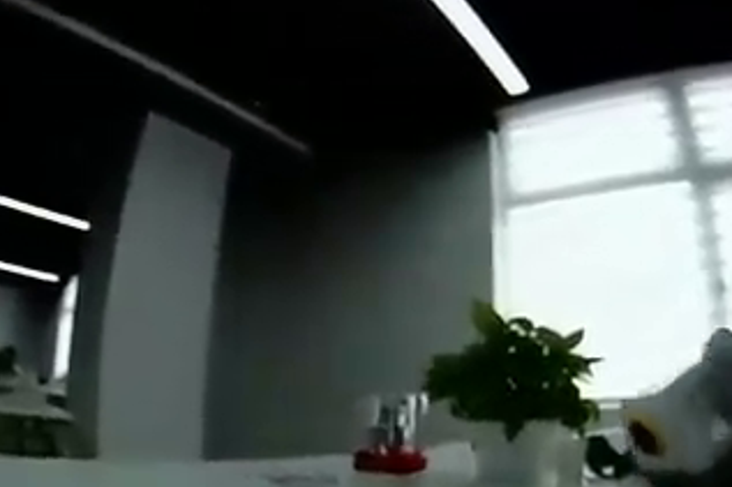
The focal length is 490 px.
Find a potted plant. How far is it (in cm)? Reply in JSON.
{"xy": [509, 384], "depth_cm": 94.1}
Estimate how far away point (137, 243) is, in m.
2.517
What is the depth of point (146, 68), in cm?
219.8
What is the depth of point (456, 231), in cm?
283.6
